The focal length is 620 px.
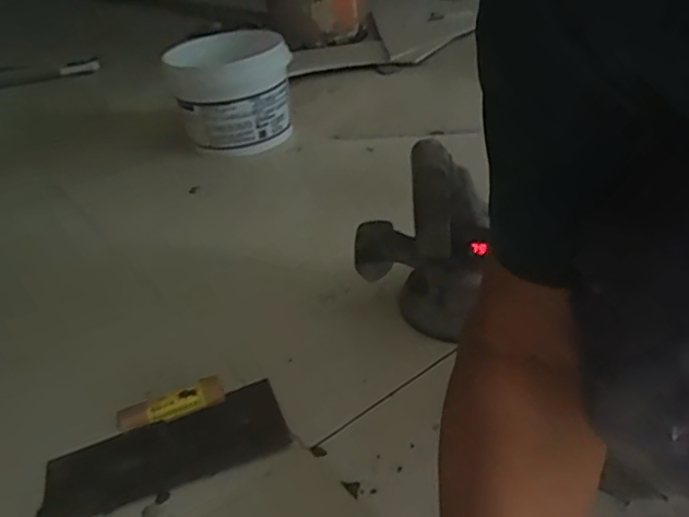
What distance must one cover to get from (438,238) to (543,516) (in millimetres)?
377

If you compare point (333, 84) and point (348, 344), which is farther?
point (333, 84)

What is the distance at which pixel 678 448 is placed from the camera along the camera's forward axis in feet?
0.605

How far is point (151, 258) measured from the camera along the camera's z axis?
119.0 centimetres

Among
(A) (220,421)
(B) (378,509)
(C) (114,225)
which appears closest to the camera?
(B) (378,509)

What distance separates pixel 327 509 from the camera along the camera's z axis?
53.0 cm

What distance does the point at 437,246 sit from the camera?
2.190ft

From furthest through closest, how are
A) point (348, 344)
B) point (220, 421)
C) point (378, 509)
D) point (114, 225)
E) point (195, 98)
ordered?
point (195, 98)
point (114, 225)
point (348, 344)
point (220, 421)
point (378, 509)

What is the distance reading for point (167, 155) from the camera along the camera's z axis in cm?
125.0

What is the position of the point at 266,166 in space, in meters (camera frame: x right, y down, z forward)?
(-0.153, -0.182, 1.235)

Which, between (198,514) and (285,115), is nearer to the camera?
(198,514)

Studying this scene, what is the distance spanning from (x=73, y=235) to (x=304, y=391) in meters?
0.605

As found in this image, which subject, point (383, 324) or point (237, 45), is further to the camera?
point (237, 45)

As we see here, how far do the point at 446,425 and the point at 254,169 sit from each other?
3.067 feet

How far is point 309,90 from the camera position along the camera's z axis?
1424 mm

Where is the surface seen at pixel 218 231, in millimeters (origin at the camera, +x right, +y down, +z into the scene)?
(-242, -53, 1200)

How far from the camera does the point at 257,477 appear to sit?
56.5 cm

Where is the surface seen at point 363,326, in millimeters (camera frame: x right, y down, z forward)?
(22, 81, 743)

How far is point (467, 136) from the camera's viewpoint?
1.177 meters

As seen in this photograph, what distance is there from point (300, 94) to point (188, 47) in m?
0.257

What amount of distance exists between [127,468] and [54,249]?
0.606 metres

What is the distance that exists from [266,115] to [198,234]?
0.276 metres

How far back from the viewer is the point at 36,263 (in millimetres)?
1094
